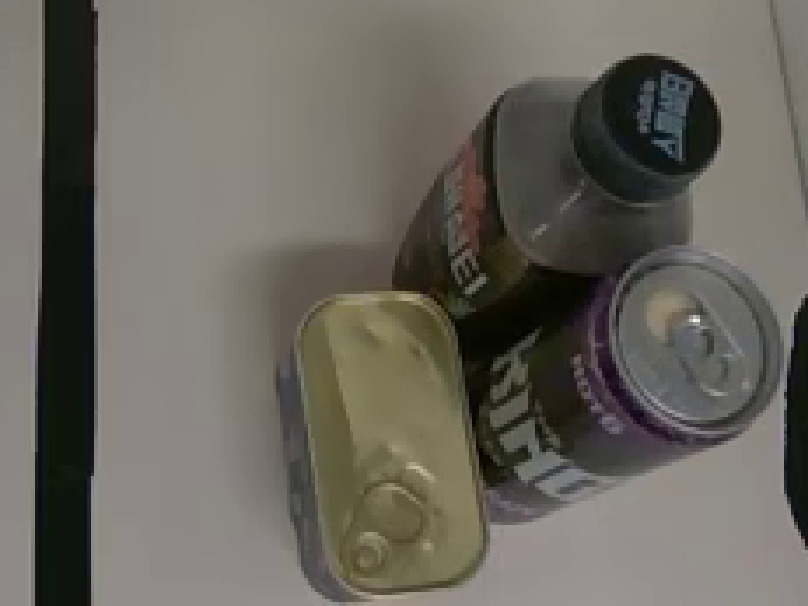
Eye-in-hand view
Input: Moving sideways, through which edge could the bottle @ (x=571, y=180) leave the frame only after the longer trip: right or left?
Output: Left.
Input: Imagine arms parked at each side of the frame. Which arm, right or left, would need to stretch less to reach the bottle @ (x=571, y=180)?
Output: Right.
